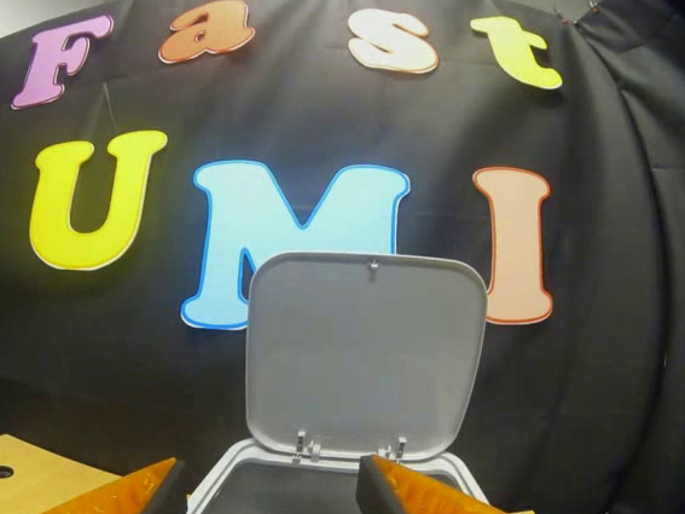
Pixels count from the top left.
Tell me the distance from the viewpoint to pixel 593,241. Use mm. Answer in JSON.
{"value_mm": 644}
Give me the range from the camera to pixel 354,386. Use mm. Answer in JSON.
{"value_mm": 298}
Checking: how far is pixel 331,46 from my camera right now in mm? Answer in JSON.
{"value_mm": 673}
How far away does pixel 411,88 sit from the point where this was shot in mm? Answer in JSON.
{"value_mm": 665}
